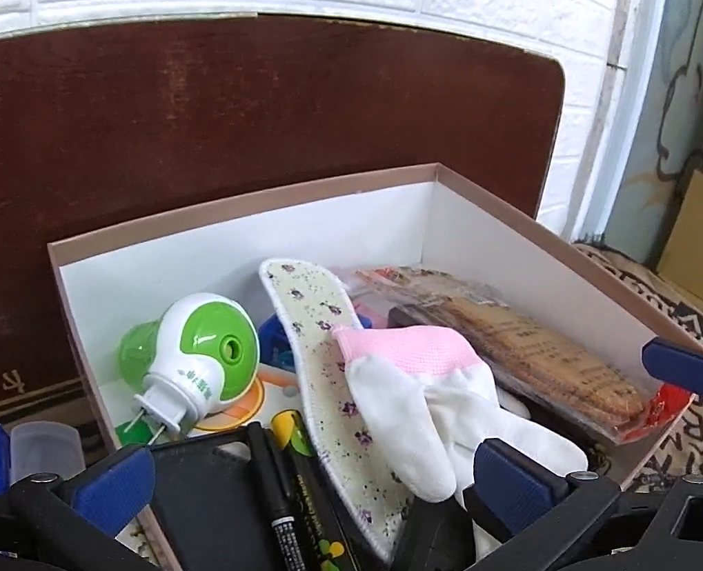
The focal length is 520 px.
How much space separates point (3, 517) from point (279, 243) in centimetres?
29.5

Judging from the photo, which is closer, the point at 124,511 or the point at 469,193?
the point at 124,511

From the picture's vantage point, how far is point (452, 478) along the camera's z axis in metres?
0.206

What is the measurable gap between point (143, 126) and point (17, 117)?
7.5cm

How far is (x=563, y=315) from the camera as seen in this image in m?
0.348

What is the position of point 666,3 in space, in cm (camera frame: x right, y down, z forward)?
(53.8, -48.5, 65.6)

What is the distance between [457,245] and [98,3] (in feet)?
1.051

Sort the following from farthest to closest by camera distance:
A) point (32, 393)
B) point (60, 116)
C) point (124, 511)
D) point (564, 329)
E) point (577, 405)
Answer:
point (564, 329) > point (32, 393) > point (577, 405) > point (60, 116) > point (124, 511)

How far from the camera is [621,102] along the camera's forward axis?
0.676 m

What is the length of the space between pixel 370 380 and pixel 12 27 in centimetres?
27.4

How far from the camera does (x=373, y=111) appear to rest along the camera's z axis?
369mm

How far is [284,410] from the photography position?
0.821 feet

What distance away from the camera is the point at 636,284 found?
0.577 metres

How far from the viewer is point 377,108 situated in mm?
368

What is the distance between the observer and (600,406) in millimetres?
259

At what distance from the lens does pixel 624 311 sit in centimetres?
30.7

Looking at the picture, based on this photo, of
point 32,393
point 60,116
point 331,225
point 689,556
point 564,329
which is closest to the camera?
point 689,556

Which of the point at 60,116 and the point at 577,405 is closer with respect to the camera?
the point at 60,116

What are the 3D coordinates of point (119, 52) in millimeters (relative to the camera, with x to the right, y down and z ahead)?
(-123, -129, 240)

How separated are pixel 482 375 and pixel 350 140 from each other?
0.199 m

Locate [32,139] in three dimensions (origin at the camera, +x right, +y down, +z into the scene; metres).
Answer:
(-0.169, -0.082, 0.231)

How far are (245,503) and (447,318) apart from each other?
18.7 cm
